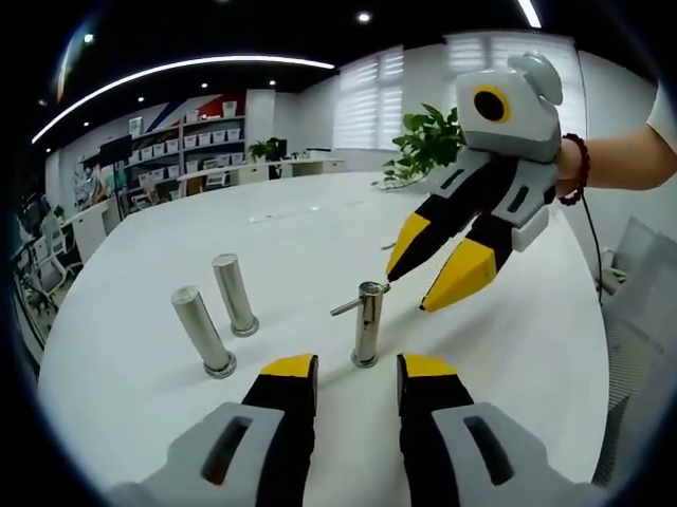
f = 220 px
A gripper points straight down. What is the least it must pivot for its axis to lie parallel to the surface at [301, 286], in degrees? 90°
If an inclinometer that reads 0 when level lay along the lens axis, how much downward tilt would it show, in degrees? 26°
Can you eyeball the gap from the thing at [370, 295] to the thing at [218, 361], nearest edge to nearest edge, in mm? 82 mm
